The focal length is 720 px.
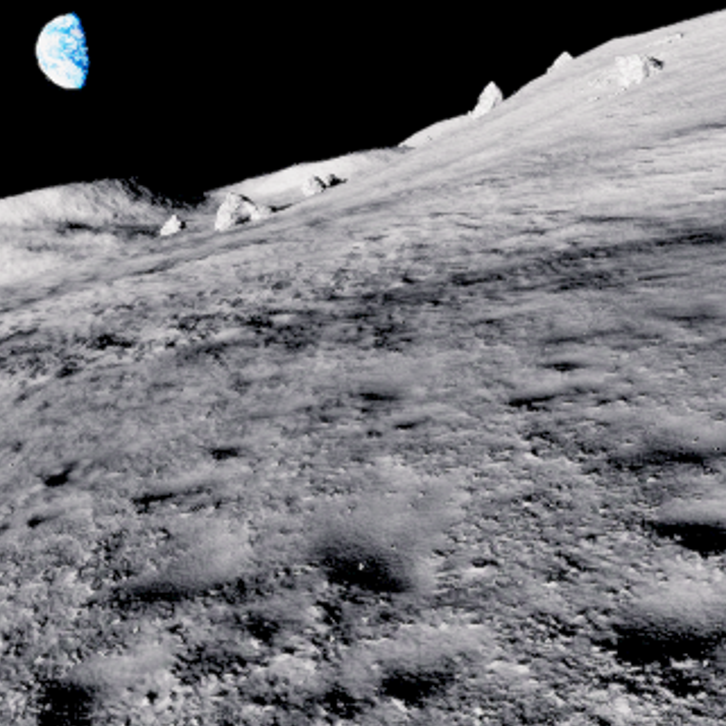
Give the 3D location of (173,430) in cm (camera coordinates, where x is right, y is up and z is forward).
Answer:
(-251, -88, 1059)

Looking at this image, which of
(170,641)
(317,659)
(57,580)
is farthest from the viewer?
(57,580)

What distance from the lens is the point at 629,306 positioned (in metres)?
10.1

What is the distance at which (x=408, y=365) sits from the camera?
10429mm

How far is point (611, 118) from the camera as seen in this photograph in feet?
140

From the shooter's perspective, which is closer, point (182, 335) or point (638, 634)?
point (638, 634)

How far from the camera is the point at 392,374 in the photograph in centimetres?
1021

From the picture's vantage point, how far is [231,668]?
4788 millimetres

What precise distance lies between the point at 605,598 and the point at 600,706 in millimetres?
829

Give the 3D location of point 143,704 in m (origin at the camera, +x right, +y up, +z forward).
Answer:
(-1.25, -2.02, 4.74)

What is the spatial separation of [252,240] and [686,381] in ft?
133

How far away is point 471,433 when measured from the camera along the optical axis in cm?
727

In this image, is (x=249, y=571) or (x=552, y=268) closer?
(x=249, y=571)

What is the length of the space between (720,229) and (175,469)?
11278mm

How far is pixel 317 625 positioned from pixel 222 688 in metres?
0.66

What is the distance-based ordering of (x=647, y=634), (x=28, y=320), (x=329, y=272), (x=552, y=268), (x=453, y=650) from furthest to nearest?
(x=28, y=320) > (x=329, y=272) > (x=552, y=268) > (x=453, y=650) > (x=647, y=634)

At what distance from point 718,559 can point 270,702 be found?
2733 mm

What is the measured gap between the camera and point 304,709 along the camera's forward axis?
13.8ft

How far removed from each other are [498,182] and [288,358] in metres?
23.6

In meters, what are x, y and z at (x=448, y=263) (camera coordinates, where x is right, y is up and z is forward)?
(2.38, 2.67, 18.81)

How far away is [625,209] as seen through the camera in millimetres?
19275

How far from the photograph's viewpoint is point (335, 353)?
12424mm

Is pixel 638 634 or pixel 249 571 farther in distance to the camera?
pixel 249 571
